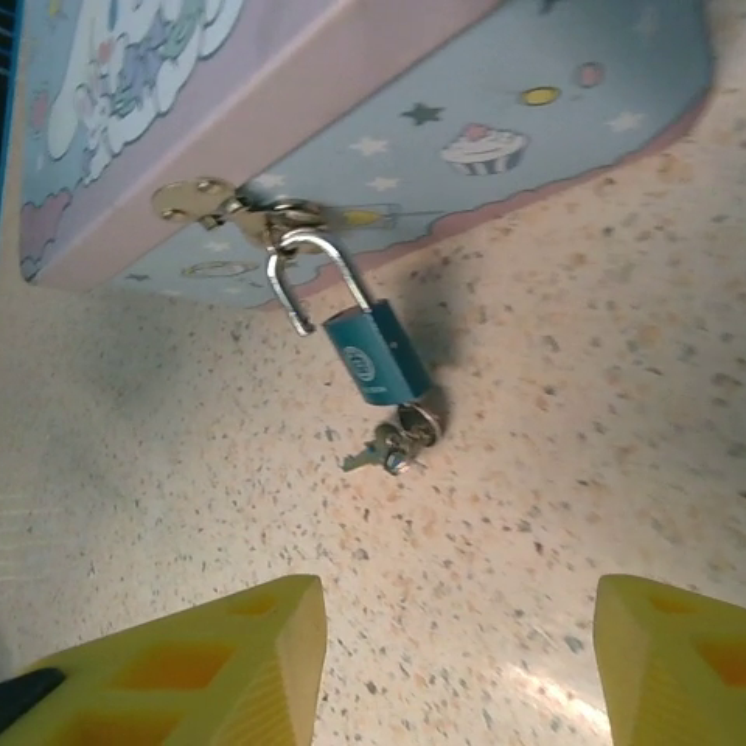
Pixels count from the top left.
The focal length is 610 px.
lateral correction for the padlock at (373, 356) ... left
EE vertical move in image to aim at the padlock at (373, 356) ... up
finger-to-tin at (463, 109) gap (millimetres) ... 81
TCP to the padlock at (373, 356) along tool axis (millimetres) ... 65
